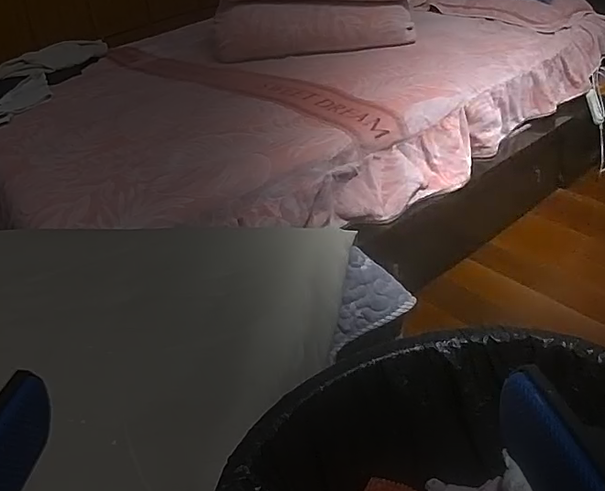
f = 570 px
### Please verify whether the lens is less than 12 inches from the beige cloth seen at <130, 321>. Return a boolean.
false

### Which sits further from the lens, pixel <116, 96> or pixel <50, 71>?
pixel <50, 71>

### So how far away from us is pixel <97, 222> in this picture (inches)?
34.3 inches

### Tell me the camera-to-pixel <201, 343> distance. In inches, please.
20.3 inches

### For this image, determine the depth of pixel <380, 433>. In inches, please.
17.6 inches

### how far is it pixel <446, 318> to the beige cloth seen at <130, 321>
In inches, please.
33.2 inches

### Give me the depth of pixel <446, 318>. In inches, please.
48.5 inches

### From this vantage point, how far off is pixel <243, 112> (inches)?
47.5 inches

